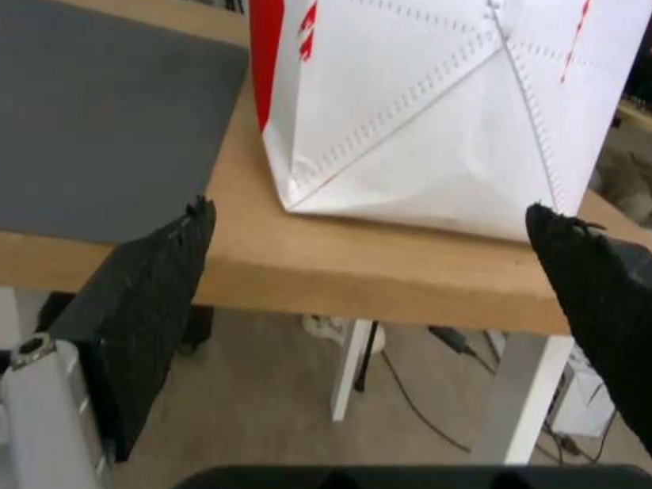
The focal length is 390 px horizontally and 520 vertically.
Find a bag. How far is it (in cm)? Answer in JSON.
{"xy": [441, 70], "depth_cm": 19.9}
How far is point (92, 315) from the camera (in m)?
0.077
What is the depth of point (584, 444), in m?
1.352
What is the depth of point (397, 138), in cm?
20.6
